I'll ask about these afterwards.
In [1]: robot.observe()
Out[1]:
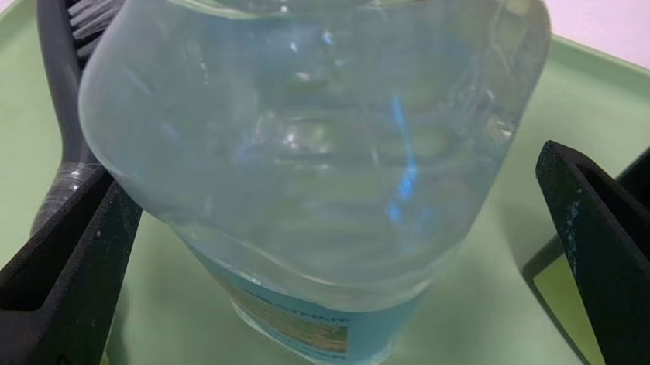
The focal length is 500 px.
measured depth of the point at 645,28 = 23.5 centimeters
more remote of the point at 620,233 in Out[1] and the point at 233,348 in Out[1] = the point at 233,348 in Out[1]
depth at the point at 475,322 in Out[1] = 17.7 centimeters
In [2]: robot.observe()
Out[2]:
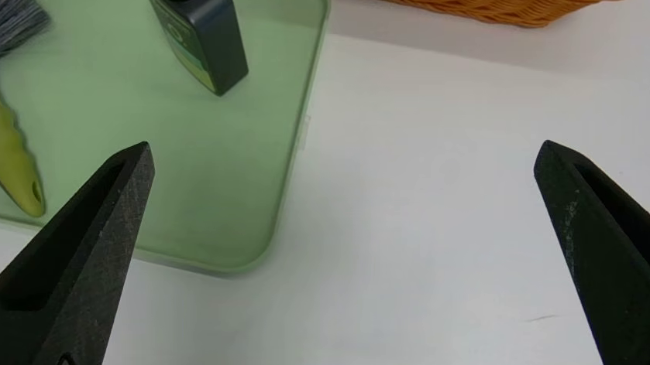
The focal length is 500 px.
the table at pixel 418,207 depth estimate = 38.6 centimeters
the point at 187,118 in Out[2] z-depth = 40.4 centimeters
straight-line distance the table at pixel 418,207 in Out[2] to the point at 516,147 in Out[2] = 9.5 centimeters
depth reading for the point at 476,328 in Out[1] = 17.6 centimeters
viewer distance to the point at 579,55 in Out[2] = 43.5 centimeters
